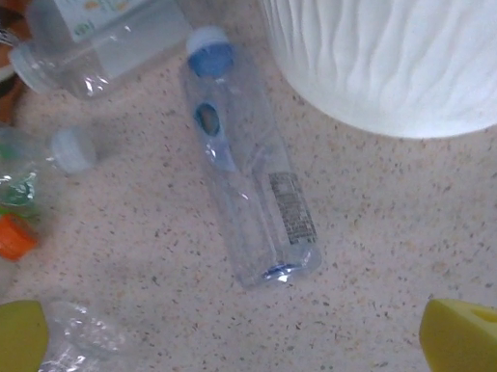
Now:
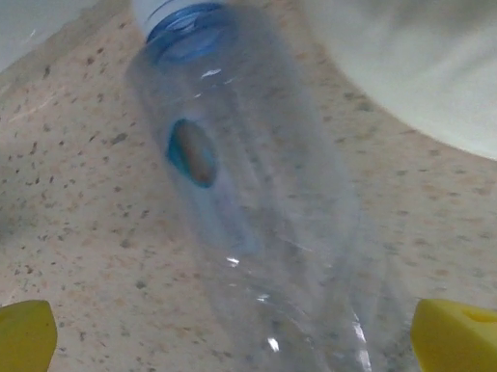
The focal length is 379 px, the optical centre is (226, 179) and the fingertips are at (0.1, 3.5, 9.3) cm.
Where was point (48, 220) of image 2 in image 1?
[127, 150]
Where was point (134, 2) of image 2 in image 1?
[187, 45]
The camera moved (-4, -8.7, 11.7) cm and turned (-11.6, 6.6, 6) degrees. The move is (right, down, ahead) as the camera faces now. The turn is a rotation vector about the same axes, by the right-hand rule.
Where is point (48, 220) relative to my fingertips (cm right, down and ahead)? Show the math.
Match in image 1: (127, 150)
Lens distortion: small
Without the rotation = (127, 150) rotated by (11.6, -6.6, -6) degrees = (67, 82)
Disparity in y = 82 − 220 = -138 px
Pixels from centre = 82 − 179 = -97 px
Depth = (focal length × move down − pixels from centre × move ahead) / disparity = (379 × (-8.7) − (-97) × 11.7) / (-138) = (-3297.3 − (-1134.9)) / (-138) = -2162.4 / (-138) = 15.7 cm
Right of the camera = (x − centre x) × depth / focal length = (48 − 226) × 15.7 / 379 = -7.4 cm
Down from the camera = (y − centre y) × depth / focal length = (220 − 179) × 15.7 / 379 = 1.7 cm
From the fingertips = (right, down, depth) − fingertips = (-7.4, 1.7, 15.7) − (0.1, 3.5, 9.3) = (-7.5, -1.8, 6.4) cm
Between the fingers? no
